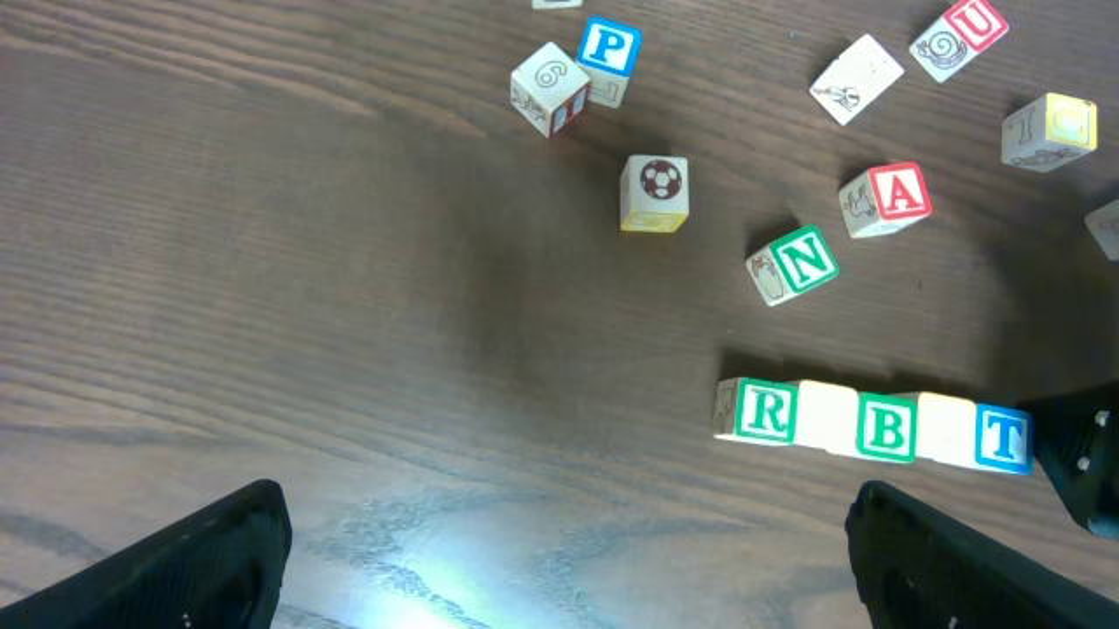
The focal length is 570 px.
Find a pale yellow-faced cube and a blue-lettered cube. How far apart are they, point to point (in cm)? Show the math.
Pale yellow-faced cube: at (654, 175), depth ≈ 28.3 cm
Blue-lettered cube: at (612, 41), depth ≈ 29.6 cm
Gap in the image plane ≈ 7.6 cm
Depth gap = 29.6 - 28.3 = 1.3 cm
Distance = √(gap in the image plane² + depth gap²) = √(7.6² + 1.3²) = 7.7 cm
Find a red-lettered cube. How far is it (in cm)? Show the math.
Position in the image: (883, 200)
Edge pixels: (876, 169), (893, 231)
Size in pixels = √((893 - 876)² + (231 - 169)²) = 64 px
True size ≈ 3.4 cm
Depth = focal length × true size / size in pixels = 570 × 3.4 / 64 = 30.3 cm
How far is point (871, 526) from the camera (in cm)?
8.7
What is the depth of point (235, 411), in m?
0.275
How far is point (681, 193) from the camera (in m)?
0.283
